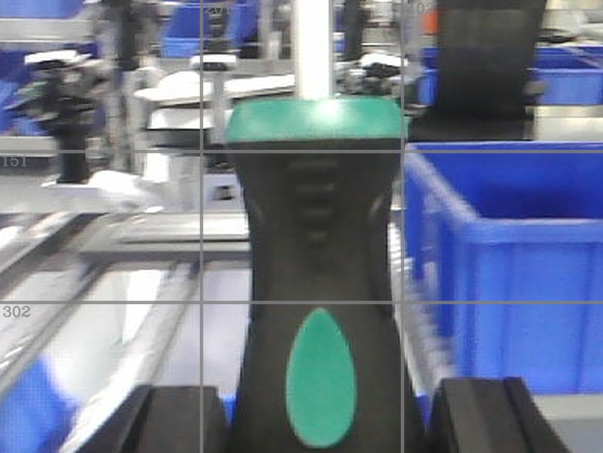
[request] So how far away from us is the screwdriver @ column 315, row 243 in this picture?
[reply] 11.1 cm
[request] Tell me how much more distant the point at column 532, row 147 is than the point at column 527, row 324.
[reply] 39.1 cm
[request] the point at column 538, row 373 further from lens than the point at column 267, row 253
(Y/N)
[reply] Y
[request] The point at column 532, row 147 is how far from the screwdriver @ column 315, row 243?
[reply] 97.1 cm
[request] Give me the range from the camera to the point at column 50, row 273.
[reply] 107.5 cm
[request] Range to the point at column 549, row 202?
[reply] 105.1 cm
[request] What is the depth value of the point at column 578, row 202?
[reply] 105.0 cm
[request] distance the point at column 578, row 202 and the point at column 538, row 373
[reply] 47.1 cm
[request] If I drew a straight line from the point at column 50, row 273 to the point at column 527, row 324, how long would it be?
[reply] 69.5 cm
